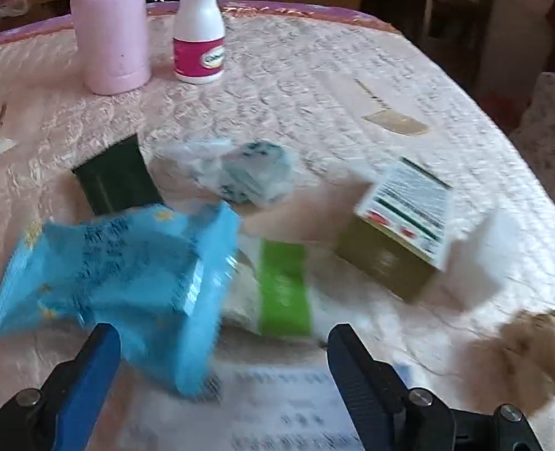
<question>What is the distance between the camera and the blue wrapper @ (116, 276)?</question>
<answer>0.134m or so.</answer>
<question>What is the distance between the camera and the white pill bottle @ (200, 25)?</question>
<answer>0.263m or so.</answer>
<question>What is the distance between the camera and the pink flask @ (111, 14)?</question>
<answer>0.221m or so.</answer>
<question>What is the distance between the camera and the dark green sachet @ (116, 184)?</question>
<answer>0.184m or so.</answer>
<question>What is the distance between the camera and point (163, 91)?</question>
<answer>0.291m or so.</answer>
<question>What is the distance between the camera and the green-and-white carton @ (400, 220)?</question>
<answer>0.162m or so.</answer>
